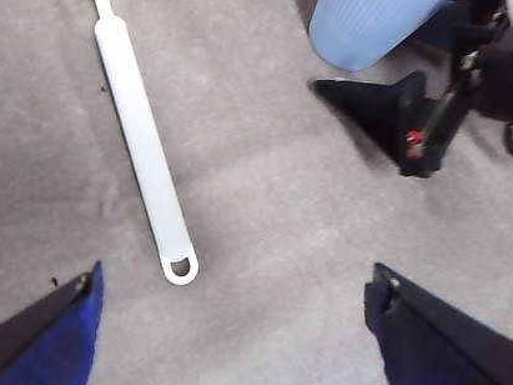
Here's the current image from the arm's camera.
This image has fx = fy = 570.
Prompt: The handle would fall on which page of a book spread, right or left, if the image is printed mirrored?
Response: Right.

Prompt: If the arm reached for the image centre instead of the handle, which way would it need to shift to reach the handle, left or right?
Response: Left.

